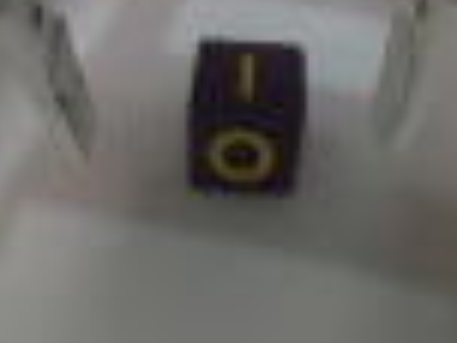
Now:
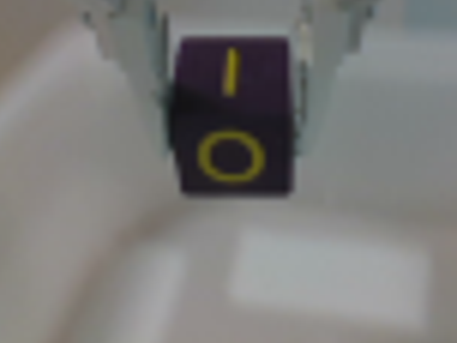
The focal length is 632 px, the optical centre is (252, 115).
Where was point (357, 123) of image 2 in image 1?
out of view
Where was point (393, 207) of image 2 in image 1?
out of view
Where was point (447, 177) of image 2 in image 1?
out of view
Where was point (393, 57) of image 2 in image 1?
out of view
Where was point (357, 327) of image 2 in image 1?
hidden
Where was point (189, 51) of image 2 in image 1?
moved
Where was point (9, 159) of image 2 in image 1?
out of view
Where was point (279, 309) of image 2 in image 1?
hidden
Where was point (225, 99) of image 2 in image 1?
moved
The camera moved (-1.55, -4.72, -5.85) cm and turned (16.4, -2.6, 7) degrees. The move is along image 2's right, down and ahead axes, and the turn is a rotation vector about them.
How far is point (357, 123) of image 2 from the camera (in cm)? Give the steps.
Match in image 1: out of view, so can't triangulate
Depth by eye ~ 32.1 cm
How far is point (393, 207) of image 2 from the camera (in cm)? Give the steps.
Match in image 1: out of view, so can't triangulate
Depth by eye ~ 34.4 cm
